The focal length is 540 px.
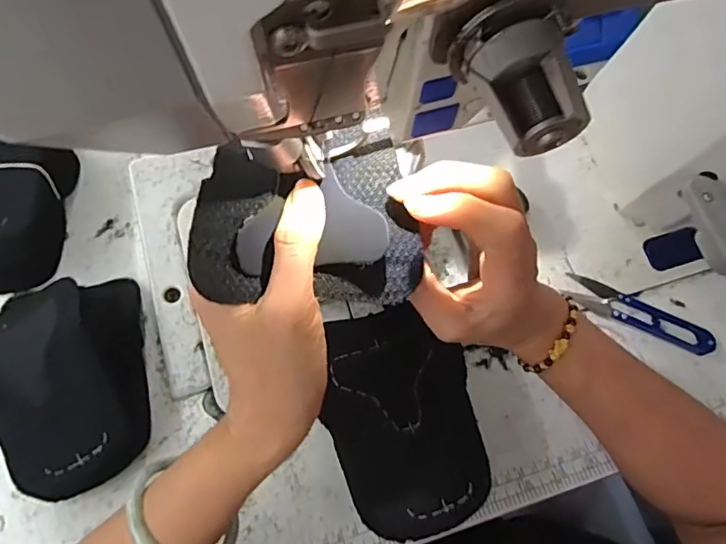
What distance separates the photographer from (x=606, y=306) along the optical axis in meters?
0.412

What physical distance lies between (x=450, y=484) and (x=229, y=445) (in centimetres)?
14.0

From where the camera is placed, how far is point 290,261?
227 mm

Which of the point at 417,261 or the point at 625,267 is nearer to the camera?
the point at 417,261

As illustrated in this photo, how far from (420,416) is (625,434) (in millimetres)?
124

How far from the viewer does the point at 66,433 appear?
0.358 meters

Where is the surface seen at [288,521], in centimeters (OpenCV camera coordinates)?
(-5.0, 16.8, 37.0)

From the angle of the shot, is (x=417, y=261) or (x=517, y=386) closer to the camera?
(x=417, y=261)

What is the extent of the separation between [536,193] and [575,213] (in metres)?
0.037

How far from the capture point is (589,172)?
17.62 inches

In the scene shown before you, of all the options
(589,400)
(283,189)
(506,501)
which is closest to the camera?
(283,189)

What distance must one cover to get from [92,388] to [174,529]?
14.3 centimetres

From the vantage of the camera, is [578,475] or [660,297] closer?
[578,475]

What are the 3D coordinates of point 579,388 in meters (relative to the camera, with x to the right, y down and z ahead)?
(0.130, 0.070, 0.320)

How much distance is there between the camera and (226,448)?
255 mm

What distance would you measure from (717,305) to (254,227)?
0.375 m

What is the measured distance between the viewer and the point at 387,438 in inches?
13.05

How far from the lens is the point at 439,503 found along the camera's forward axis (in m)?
0.317

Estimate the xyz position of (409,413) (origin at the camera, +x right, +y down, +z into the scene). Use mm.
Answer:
(29, 88, 337)

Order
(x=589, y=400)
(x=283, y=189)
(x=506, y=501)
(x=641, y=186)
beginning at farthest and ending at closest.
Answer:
(x=641, y=186) → (x=506, y=501) → (x=589, y=400) → (x=283, y=189)

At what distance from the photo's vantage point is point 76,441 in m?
0.358

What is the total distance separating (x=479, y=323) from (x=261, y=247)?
114 mm

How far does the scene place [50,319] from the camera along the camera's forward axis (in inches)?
14.55
